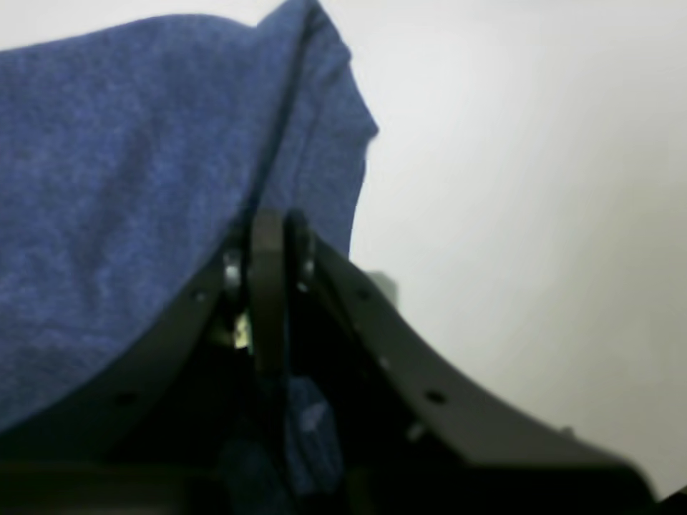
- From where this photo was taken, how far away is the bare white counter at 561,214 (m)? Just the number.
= 0.137
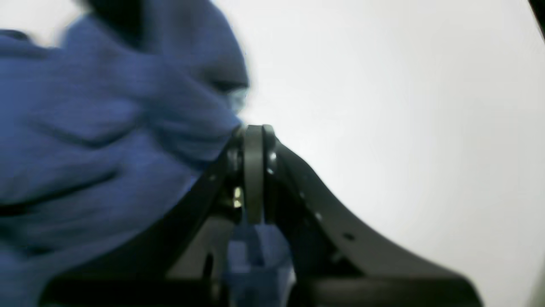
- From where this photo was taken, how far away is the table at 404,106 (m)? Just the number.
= 0.231
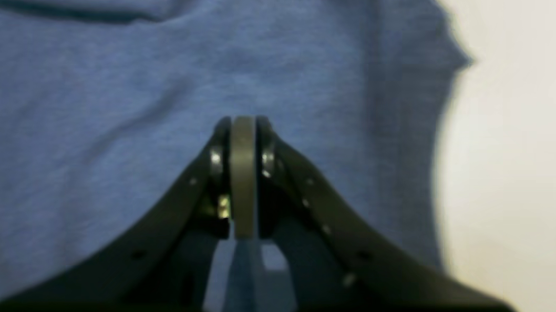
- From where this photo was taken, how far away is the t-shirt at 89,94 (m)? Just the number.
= 0.173
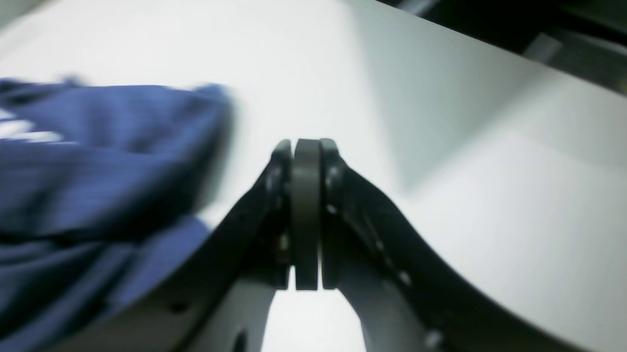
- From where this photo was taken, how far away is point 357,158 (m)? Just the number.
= 0.267
